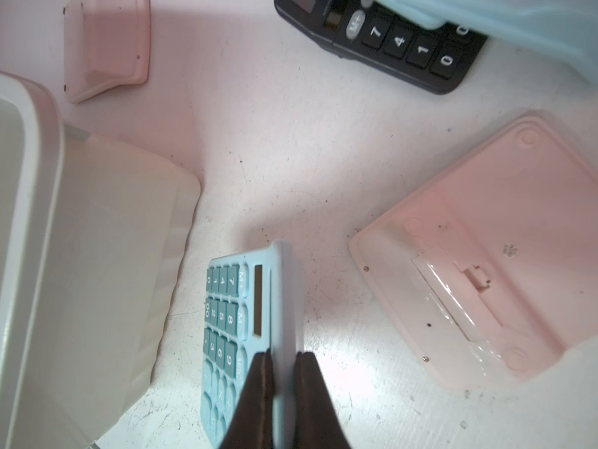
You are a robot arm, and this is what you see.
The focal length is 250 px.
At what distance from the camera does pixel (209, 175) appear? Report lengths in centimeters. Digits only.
25.4

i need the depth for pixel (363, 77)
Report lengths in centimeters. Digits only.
20.6

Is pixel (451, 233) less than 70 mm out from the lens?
Nope

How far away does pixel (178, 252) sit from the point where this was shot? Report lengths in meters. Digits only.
0.249

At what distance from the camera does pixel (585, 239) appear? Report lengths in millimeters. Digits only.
153

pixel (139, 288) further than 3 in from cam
Yep

